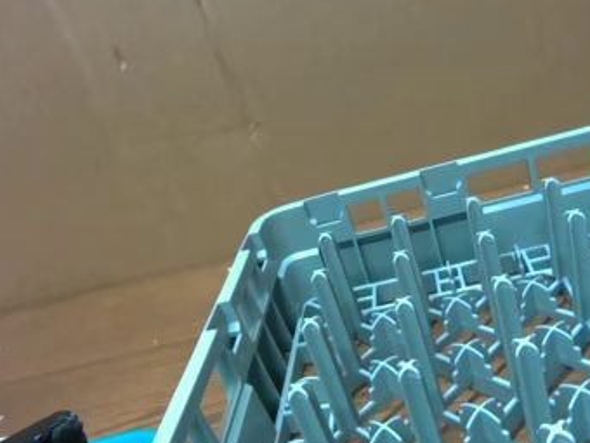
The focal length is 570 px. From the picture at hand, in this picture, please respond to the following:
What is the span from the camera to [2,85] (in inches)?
24.81

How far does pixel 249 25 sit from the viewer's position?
565mm

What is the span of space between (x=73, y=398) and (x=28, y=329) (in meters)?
0.21

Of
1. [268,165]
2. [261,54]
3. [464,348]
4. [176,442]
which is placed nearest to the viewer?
[176,442]

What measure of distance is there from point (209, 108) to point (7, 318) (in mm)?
384

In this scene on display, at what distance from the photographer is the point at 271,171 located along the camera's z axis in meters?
0.63

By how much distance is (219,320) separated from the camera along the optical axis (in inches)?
13.32

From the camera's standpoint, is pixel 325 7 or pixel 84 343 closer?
pixel 325 7

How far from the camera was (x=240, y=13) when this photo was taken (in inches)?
22.10

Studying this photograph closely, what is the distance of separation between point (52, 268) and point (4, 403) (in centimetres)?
21.3

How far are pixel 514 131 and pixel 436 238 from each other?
0.20 meters

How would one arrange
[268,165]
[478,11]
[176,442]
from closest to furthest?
1. [176,442]
2. [478,11]
3. [268,165]

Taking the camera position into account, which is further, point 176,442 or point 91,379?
point 91,379

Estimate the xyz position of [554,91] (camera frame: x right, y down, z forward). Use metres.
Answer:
(0.261, -0.131, 0.543)

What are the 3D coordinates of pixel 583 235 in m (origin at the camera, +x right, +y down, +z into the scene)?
(0.179, 0.008, 0.332)

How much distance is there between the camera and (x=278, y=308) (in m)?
0.44

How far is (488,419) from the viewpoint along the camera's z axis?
0.978ft

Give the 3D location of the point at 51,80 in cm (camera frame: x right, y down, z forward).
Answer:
(-25.2, -14.6, 61.9)

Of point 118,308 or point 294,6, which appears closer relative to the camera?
point 294,6

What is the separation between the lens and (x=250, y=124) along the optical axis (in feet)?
1.99

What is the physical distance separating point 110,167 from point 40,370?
22.5cm

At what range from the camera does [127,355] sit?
1.805ft

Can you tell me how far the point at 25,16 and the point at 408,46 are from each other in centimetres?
38.3
